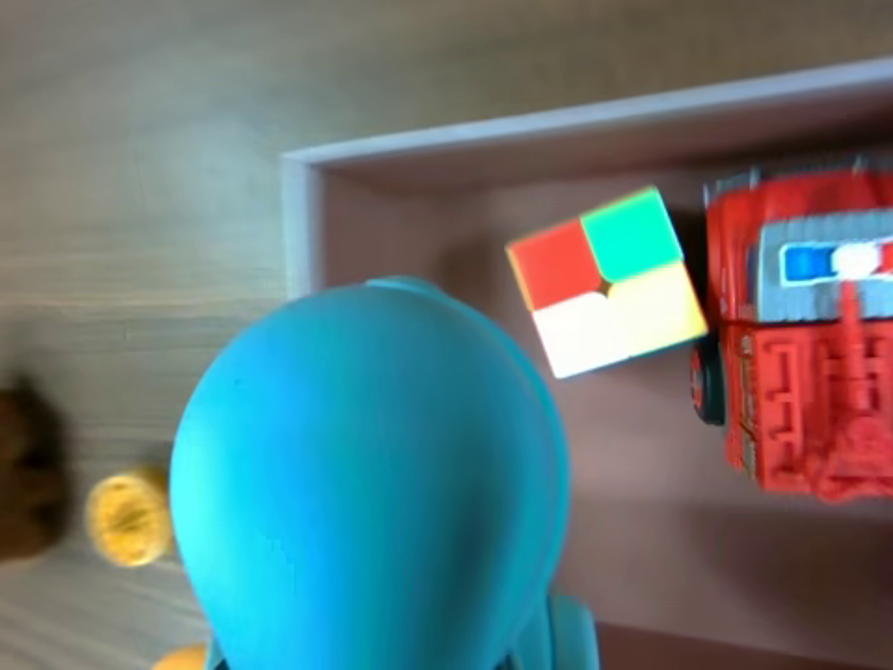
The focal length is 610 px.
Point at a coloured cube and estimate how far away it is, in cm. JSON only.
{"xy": [599, 267], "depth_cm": 20.4}
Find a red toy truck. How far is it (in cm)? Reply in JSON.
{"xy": [826, 382], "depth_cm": 16.7}
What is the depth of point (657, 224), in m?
0.196
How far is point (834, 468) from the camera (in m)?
0.164
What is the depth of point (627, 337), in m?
0.203
